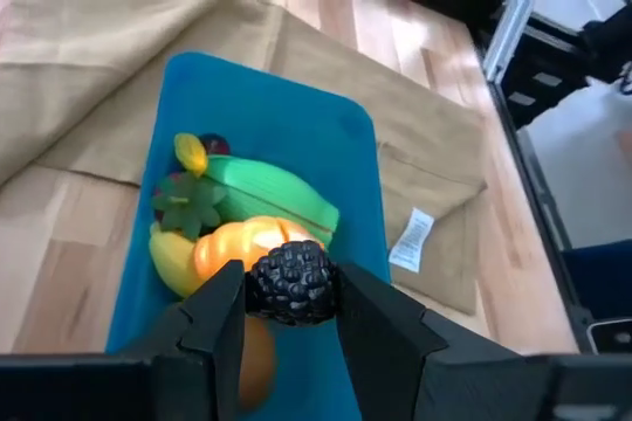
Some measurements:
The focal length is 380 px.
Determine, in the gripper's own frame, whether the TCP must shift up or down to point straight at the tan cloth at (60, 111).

Up

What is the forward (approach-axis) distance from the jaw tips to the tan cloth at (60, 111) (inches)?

Approximately 5.4 inches

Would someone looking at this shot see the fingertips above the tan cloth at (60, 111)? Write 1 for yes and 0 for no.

0

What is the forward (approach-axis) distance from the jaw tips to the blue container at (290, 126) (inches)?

Approximately 6.0 inches

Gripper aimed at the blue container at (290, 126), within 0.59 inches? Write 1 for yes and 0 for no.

0

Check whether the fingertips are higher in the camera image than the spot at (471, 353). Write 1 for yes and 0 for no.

1

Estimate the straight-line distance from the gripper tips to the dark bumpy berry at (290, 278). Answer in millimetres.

Approximately 9 millimetres

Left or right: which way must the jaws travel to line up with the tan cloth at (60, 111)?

Left

